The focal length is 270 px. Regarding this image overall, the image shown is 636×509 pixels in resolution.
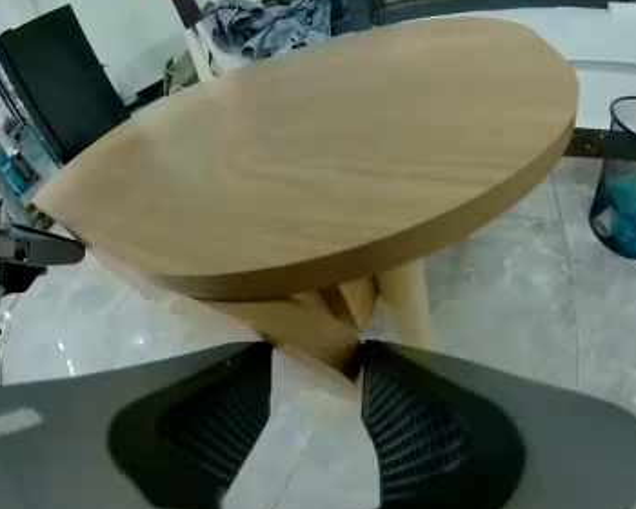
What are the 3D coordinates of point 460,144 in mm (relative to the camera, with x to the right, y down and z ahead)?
(61, -45, 102)

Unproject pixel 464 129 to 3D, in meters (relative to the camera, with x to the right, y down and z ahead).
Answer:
(0.067, -0.054, 0.106)

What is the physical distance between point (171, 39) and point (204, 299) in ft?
5.30

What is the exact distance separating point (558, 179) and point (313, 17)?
0.96m

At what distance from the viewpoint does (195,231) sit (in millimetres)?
107

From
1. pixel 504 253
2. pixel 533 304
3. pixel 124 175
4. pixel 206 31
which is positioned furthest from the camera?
pixel 206 31

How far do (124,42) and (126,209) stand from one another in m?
1.90

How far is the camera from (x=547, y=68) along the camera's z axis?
0.374 ft

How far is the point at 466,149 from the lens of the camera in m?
0.09

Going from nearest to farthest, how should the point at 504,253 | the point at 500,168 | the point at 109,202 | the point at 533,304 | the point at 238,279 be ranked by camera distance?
the point at 500,168 < the point at 238,279 < the point at 109,202 < the point at 533,304 < the point at 504,253

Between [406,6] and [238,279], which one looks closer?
[238,279]

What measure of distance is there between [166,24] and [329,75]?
1463 millimetres

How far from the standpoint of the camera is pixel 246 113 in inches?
8.00

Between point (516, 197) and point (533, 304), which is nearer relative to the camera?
point (516, 197)

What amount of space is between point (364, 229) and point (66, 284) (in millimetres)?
1533

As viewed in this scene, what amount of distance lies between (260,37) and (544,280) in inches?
40.57

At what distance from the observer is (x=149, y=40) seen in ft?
3.53

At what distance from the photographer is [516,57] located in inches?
4.97

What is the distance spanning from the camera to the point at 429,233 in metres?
0.08

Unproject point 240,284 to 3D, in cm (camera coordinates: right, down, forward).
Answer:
(-2.8, 1.1, 9.8)

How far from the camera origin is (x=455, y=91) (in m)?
0.11

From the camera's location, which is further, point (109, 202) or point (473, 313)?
point (473, 313)

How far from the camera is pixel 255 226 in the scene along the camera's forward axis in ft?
0.32
